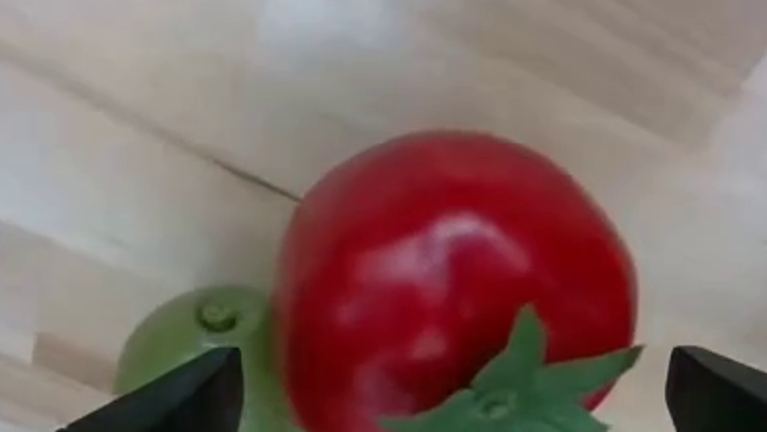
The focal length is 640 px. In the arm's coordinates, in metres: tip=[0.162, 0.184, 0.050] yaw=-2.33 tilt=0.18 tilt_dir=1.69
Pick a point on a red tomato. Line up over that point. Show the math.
Red tomato: at (454, 324)
Going straight down, the gripper lands at: (474, 382)
Offset right in the picture ≈ -0.003 m
Offset up in the picture ≈ 0.012 m
Picture right, in the arm's axes = (cos(yaw), sin(yaw)) = (cos(-2.33), sin(-2.33)) = (-0.688, -0.725)
Picture up, in the arm's axes = (-sin(yaw), cos(yaw)) = (0.725, -0.688)
Move = offset right × picture right + offset up × picture up = -0.003 × (-0.688, -0.725) + 0.012 × (0.725, -0.688) = (0.011, -0.006) m
Goal = tip + move = (0.162, 0.184) + (0.011, -0.006) = (0.173, 0.178) m
Length of the move = √(0.011² + (-0.006)²) = 0.013 m
Lined up to begin with (within 0.02 m)? 0.013 < 0.02, so yes
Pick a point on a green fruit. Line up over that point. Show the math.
Green fruit: at (263, 421)
Going straight down, the gripper lands at: (474, 382)
Offset right in the picture ≈ -0.046 m
Offset up in the picture ≈ -0.029 m
Picture right, in the arm's axes = (cos(yaw), sin(yaw)) = (cos(-2.33), sin(-2.33)) = (-0.688, -0.725)
Picture up, in the arm's axes = (-sin(yaw), cos(yaw)) = (0.725, -0.688)
Move = offset right × picture right + offset up × picture up = -0.046 × (-0.688, -0.725) + (-0.029) × (0.725, -0.688) = (0.011, 0.053) m
Goal = tip + move = (0.162, 0.184) + (0.011, 0.053) = (0.173, 0.237) m
Length of the move = √(0.011² + 0.053²) = 0.054 m
Lined up to begin with (within 0.02 m)? 0.054 ≥ 0.02, so no
